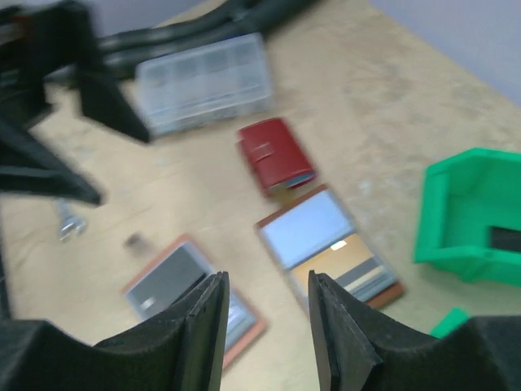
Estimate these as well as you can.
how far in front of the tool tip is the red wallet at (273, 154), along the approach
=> 10.8 in.
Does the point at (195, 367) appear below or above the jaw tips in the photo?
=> Below.
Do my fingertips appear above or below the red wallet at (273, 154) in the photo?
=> Below.
